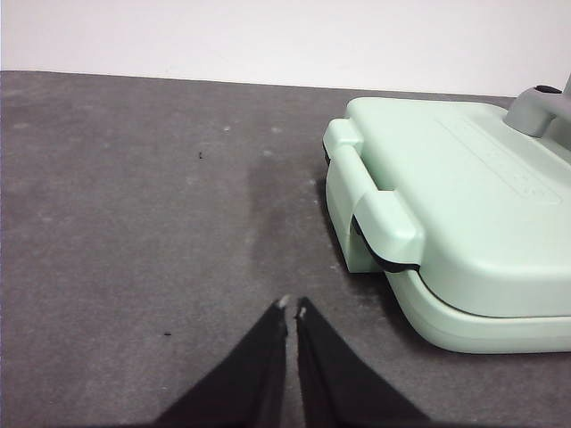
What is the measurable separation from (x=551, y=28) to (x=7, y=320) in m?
0.857

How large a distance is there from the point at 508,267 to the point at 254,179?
269 mm

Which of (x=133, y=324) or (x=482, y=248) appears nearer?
(x=482, y=248)

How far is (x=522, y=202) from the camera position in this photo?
24.7 centimetres

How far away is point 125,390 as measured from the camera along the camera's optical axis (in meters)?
0.219

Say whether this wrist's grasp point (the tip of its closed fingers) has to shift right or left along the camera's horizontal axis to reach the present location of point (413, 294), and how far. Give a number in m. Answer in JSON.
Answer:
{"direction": "right", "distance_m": 0.068}

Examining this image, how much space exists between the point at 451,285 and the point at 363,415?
15.9 centimetres

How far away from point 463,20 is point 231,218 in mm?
567

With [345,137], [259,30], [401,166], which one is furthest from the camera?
[259,30]

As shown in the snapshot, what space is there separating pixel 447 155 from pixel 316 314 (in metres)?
0.227

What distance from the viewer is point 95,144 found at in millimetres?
453

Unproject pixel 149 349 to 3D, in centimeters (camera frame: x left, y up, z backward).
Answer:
(8.4, -8.0, -24.1)

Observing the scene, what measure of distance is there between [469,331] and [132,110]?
19.44 inches

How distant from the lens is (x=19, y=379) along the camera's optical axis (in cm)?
21.8

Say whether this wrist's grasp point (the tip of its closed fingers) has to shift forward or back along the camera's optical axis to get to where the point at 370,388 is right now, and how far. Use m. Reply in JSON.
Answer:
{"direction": "back", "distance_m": 0.049}

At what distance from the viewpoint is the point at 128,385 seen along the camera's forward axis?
222 millimetres

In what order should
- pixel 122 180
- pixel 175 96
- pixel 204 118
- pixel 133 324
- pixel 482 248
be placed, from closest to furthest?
1. pixel 482 248
2. pixel 133 324
3. pixel 122 180
4. pixel 204 118
5. pixel 175 96

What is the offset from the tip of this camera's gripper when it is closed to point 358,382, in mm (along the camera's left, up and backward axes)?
(-11, -2, 47)

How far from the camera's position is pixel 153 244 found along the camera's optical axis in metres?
0.319

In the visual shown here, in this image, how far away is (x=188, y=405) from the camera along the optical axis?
0.071 meters

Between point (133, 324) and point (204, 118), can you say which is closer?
point (133, 324)

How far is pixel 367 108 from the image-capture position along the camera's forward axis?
0.369 m

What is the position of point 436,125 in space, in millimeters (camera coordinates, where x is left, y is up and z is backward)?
(-122, 75, -343)

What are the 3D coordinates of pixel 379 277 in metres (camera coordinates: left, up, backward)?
(-0.067, -0.049, -0.311)

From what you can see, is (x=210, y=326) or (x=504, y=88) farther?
(x=504, y=88)

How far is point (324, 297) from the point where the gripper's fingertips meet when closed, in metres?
0.170

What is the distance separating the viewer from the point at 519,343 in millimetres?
232
